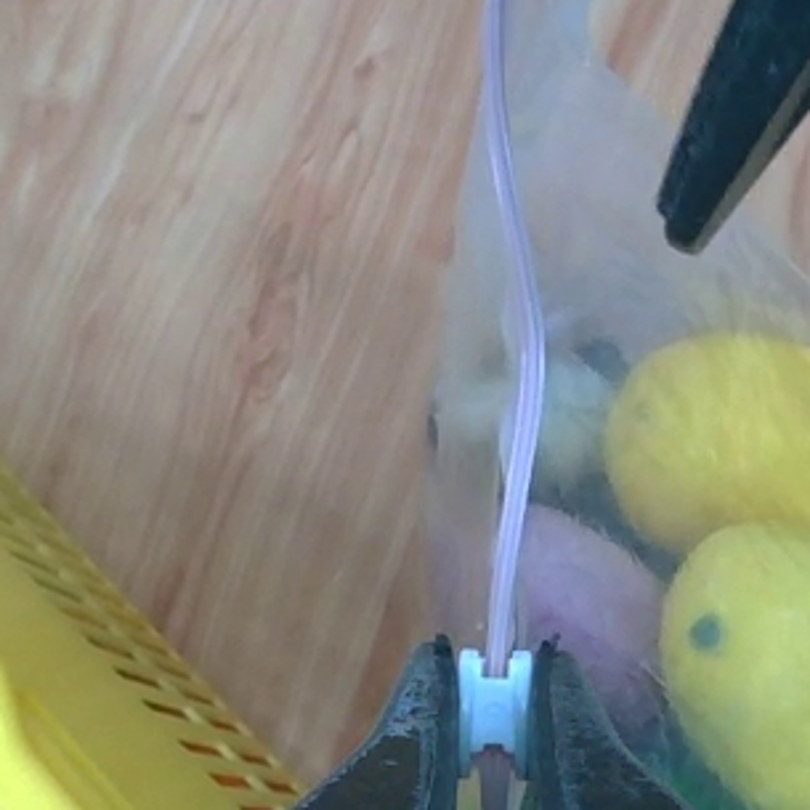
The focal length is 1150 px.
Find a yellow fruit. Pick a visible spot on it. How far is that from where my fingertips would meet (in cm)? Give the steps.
Where the fingertips would meet: pixel (501, 669), depth ≈ 14.9 cm
Yellow fruit: pixel (752, 428), depth ≈ 25.3 cm
Ahead = object depth - fingertip depth = 25.3 - 14.9 = 10.4 cm
Right of the fingertips ≈ 5.4 cm
Down from the fingertips ≈ -4.1 cm
Distance = √(ahead² + right² + down²) = √(10.4² + 5.4² + (-4.1)²) = 12.4 cm
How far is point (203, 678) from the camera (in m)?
0.471
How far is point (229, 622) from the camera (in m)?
0.474
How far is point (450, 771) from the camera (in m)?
0.099
